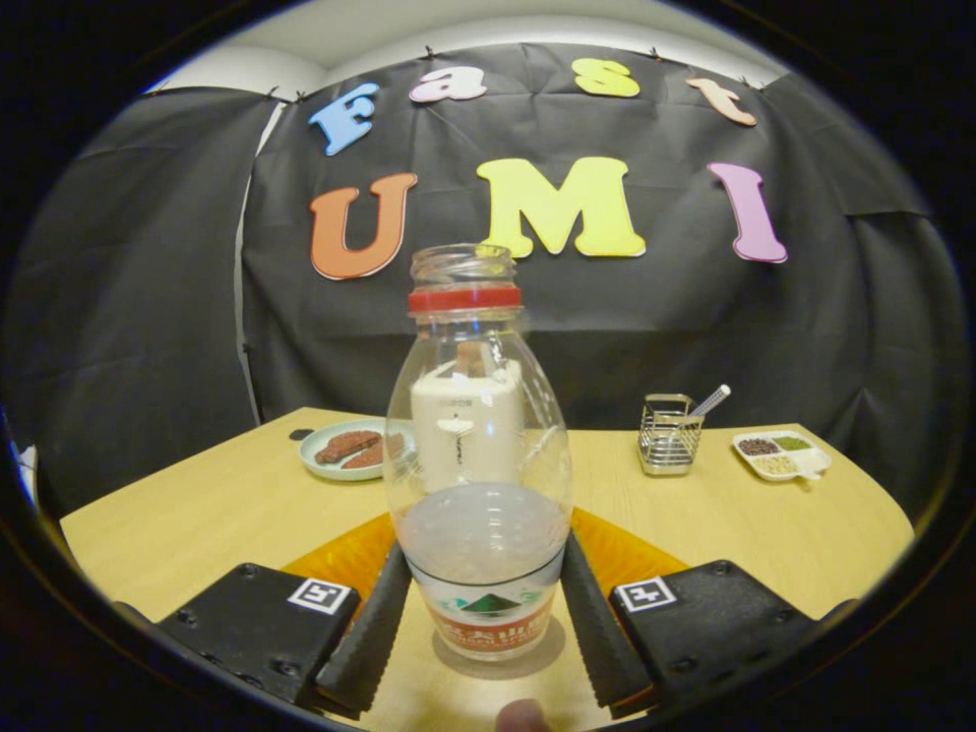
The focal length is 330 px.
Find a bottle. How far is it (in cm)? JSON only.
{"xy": [476, 455], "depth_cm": 8.8}
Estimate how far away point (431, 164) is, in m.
0.649
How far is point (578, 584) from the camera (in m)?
0.085
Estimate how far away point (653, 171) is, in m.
0.516
